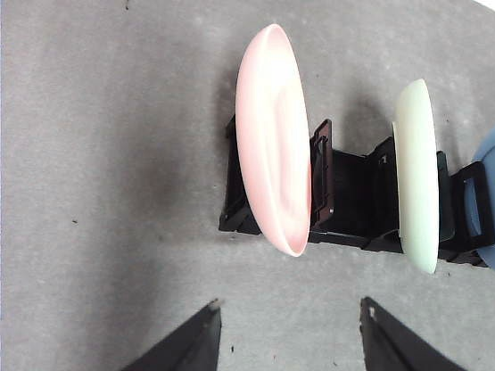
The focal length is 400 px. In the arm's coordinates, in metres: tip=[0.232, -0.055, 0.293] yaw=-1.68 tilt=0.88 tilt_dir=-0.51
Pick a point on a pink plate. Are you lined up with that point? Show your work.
Pink plate: pixel (288, 187)
Where the gripper would land if lowered straight down: (162, 370)
Offset right in the image ≈ 0.086 m
Offset up in the image ≈ 0.159 m
Image right, in the arm's axes = (cos(yaw), sin(yaw)) = (cos(-1.68), sin(-1.68)) = (-0.109, -0.994)
Image up, in the arm's axes = (-sin(yaw), cos(yaw)) = (0.994, -0.109)
Move = offset right · image right + offset up · image up = 0.086 · (-0.109, -0.994) + 0.159 · (0.994, -0.109) = (0.149, -0.103) m
New position = tip + move = (0.232, -0.055) + (0.149, -0.103) = (0.381, -0.158) m
Distance to move = √(0.149² + (-0.103)²) = 0.181 m
Lined up (within 0.02 m)? 0.181 ≥ 0.02, so no
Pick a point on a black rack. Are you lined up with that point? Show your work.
Black rack: pixel (353, 186)
Where the gripper would land if lowered straight down: (162, 370)
Offset right in the image ≈ 0.190 m
Offset up in the image ≈ 0.205 m
Image right, in the arm's axes = (cos(yaw), sin(yaw)) = (cos(-1.68), sin(-1.68)) = (-0.109, -0.994)
Image up, in the arm's axes = (-sin(yaw), cos(yaw)) = (0.994, -0.109)
Move = offset right · image right + offset up · image up = 0.190 · (-0.109, -0.994) + 0.205 · (0.994, -0.109) = (0.183, -0.211) m
New position = tip + move = (0.232, -0.055) + (0.183, -0.211) = (0.415, -0.266) m
Distance to move = √(0.183² + (-0.211)²) = 0.279 m
Lined up (within 0.02 m)? 0.279 ≥ 0.02, so no
